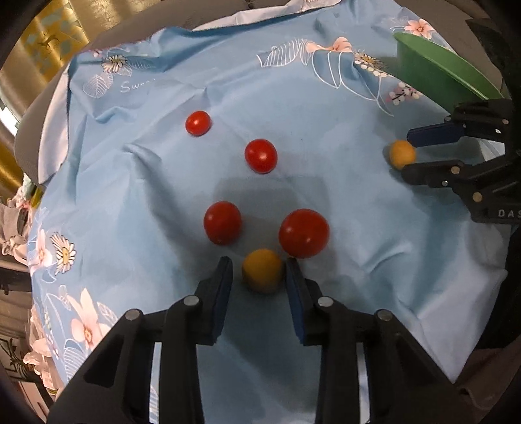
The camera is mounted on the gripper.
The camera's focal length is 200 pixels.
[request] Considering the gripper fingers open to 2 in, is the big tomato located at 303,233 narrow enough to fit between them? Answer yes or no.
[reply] Yes.
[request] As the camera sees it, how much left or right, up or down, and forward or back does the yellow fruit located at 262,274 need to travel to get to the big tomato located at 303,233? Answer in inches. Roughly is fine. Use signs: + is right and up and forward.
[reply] (+1, +1, +0)
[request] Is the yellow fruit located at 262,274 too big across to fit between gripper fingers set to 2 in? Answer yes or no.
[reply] No.
